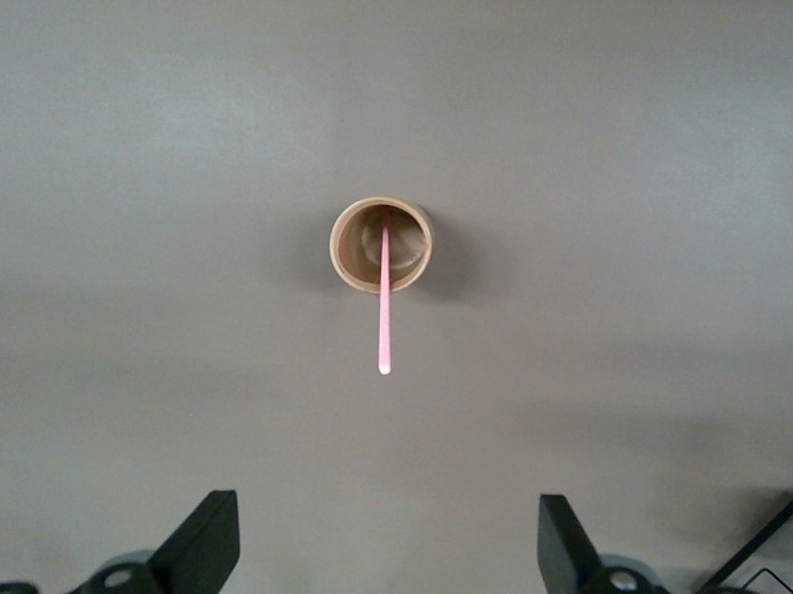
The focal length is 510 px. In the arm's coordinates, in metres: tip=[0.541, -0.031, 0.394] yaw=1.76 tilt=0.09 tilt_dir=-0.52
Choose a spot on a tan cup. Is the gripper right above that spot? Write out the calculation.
Tan cup: pixel (363, 250)
Spot straight below the gripper: (435, 306)
Offset right in the picture ≈ -0.072 m
Offset up in the picture ≈ 0.062 m
Picture right, in the arm's axes = (cos(yaw), sin(yaw)) = (cos(1.76), sin(1.76)) = (-0.188, 0.982)
Picture up, in the arm's axes = (-sin(yaw), cos(yaw)) = (-0.982, -0.188)
Move = offset right × picture right + offset up × picture up = -0.072 × (-0.188, 0.982) + 0.062 × (-0.982, -0.188) = (-0.047, -0.082) m
Goal = tip + move = (0.541, -0.031) + (-0.047, -0.082) = (0.494, -0.113) m
Length of the move = √((-0.047)² + (-0.082)²) = 0.095 m
Lined up (within 0.02 m)? 0.095 ≥ 0.02, so no
